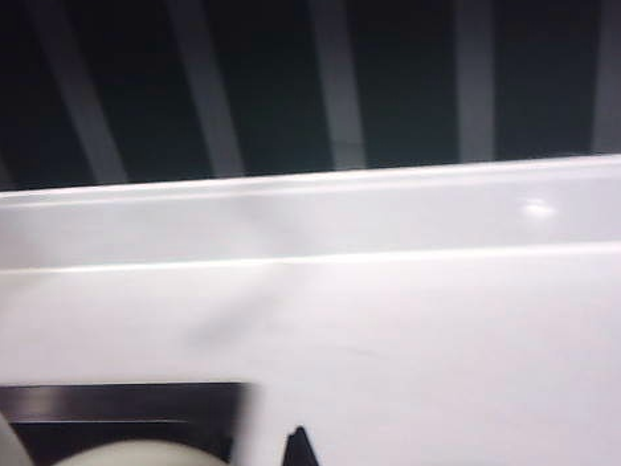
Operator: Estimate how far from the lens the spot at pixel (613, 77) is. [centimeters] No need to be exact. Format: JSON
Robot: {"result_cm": 34}
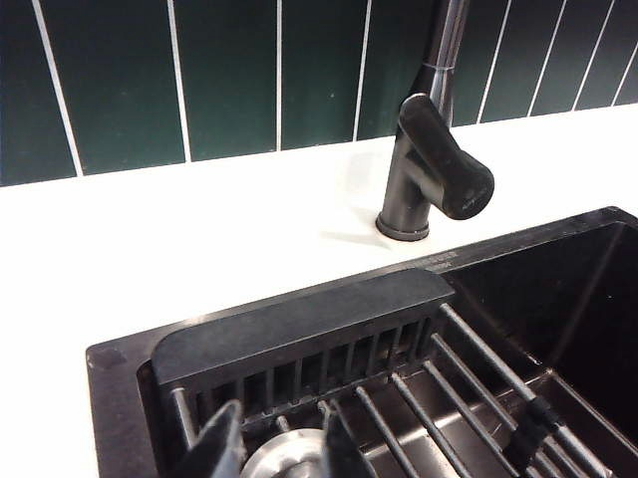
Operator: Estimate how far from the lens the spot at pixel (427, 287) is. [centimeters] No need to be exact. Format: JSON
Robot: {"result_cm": 34}
